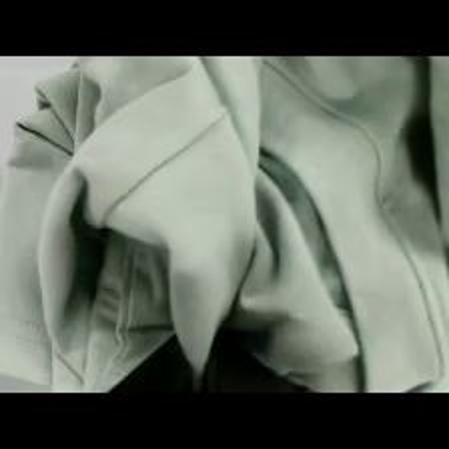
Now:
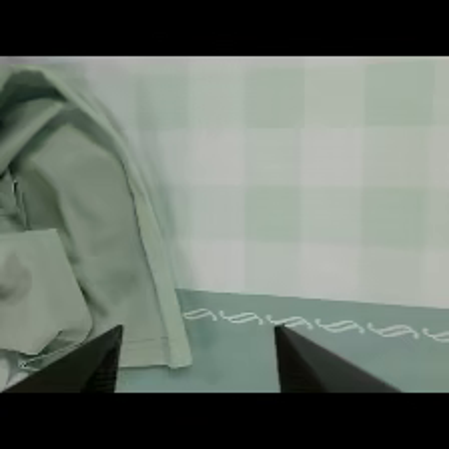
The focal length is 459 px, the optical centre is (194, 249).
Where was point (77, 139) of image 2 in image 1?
out of view
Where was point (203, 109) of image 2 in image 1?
out of view
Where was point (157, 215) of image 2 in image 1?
out of view
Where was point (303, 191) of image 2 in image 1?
out of view
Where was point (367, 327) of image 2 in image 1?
out of view
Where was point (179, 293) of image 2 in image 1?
out of view
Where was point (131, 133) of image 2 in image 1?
out of view
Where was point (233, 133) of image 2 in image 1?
out of view
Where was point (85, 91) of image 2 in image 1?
out of view
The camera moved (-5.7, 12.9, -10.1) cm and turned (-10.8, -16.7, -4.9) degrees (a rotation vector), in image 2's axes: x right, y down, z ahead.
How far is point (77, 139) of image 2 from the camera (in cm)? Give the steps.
Match in image 1: out of view, so can't triangulate
Depth by eye ≈ 36.0 cm
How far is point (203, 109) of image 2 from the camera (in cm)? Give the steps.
Match in image 1: out of view, so can't triangulate
Depth by eye ≈ 33.4 cm
